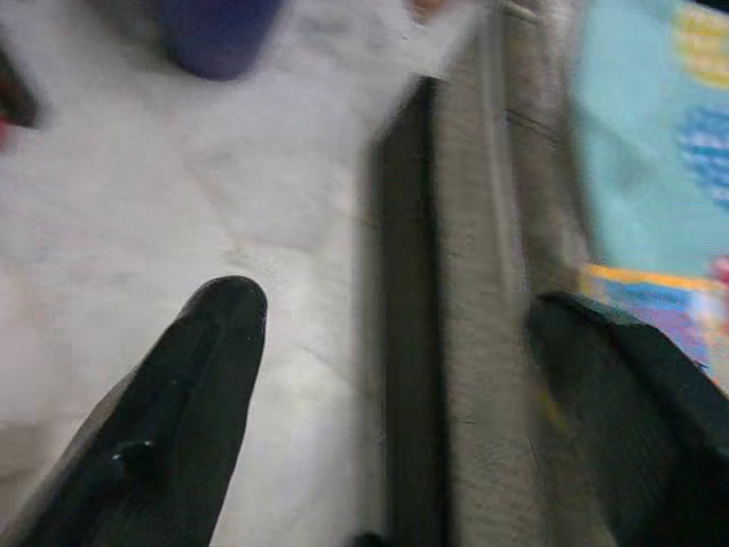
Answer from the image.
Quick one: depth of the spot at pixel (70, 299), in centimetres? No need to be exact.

65 cm

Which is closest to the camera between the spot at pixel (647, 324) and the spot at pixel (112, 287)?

the spot at pixel (647, 324)

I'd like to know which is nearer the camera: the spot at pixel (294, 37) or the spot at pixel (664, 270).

the spot at pixel (664, 270)

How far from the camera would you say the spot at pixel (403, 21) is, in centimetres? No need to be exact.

97 cm

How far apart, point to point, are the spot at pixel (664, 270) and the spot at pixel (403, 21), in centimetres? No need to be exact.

80 cm

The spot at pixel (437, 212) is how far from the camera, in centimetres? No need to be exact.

63 cm

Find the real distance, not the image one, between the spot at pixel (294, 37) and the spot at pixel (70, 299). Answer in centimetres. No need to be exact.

60 cm

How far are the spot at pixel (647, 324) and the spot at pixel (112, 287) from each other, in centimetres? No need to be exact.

73 cm

